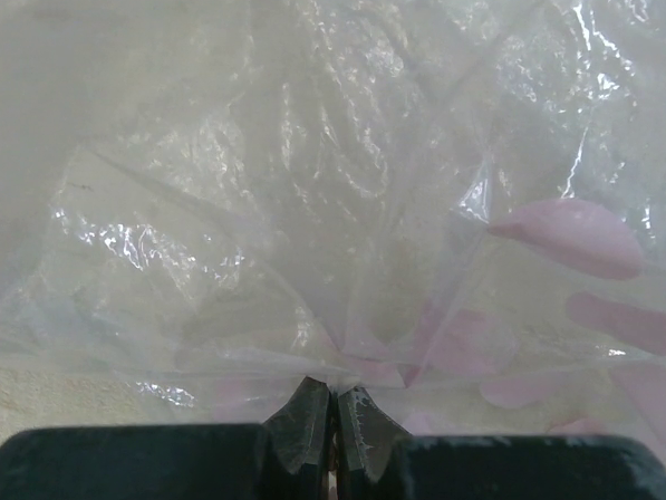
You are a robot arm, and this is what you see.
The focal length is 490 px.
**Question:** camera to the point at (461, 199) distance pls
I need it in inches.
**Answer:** Roughly 6.3 in from the viewpoint.

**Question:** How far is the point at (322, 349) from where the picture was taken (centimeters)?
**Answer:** Around 16.3 cm.

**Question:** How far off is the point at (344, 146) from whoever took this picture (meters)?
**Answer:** Depth: 0.160 m.

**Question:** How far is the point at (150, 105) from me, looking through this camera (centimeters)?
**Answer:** 16.2 cm from the camera.

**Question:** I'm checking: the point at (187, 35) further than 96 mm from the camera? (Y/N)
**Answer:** Y.

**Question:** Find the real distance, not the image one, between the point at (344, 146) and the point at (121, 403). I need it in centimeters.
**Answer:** ~11.8 cm

